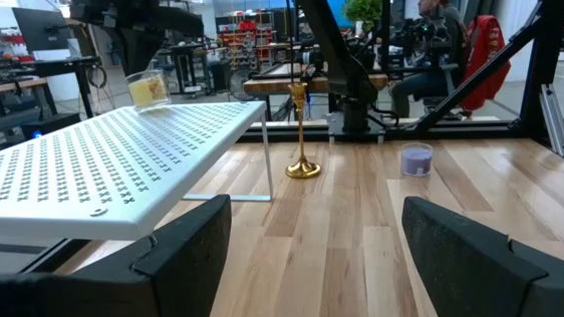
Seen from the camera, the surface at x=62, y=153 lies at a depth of 12.6 in.
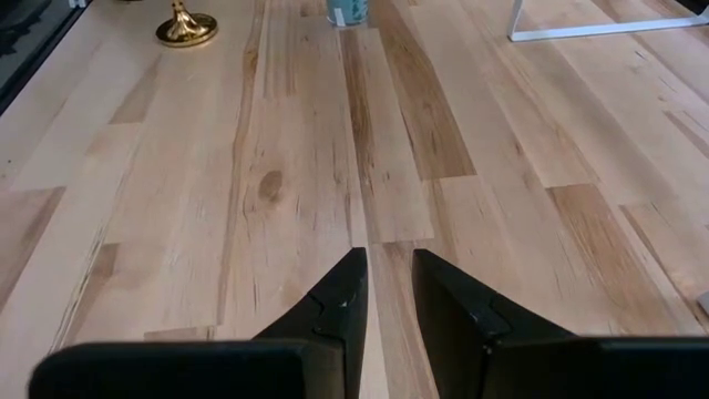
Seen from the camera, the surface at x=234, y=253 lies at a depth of 9.2 in.
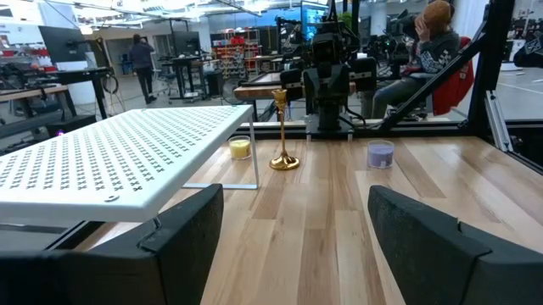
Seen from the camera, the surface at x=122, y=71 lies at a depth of 170.9 in.
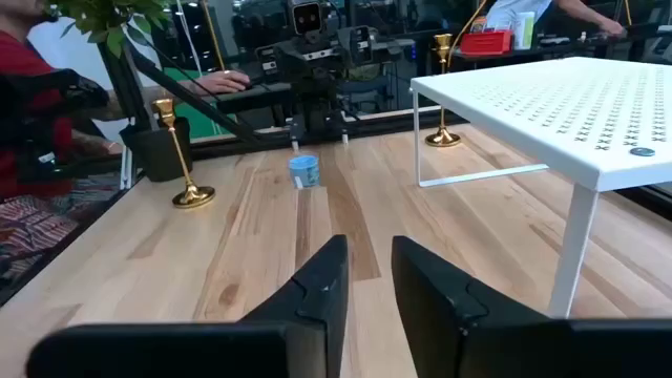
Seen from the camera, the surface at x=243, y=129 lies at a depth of 29.9 in.
